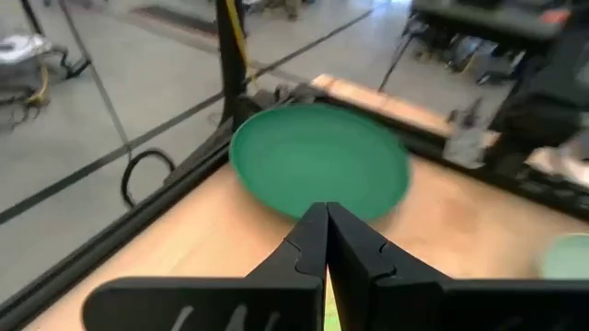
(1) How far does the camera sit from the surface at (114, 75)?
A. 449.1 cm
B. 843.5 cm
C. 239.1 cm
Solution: C
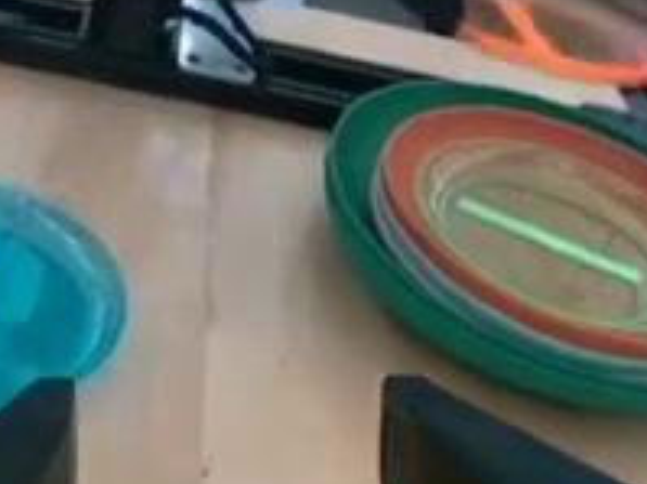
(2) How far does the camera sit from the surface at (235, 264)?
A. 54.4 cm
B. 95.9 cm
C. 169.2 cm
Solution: A
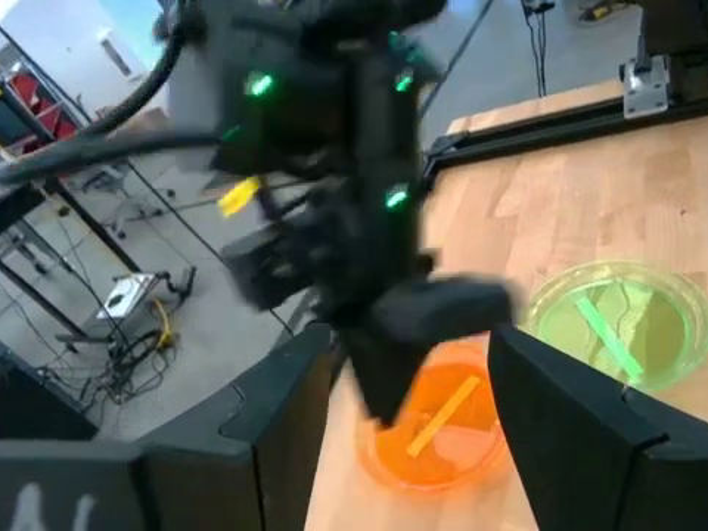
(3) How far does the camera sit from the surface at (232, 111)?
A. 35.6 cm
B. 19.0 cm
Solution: B
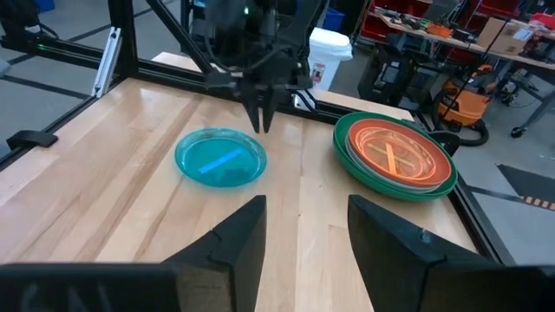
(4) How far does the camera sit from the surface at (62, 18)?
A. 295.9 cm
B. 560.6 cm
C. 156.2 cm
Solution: A
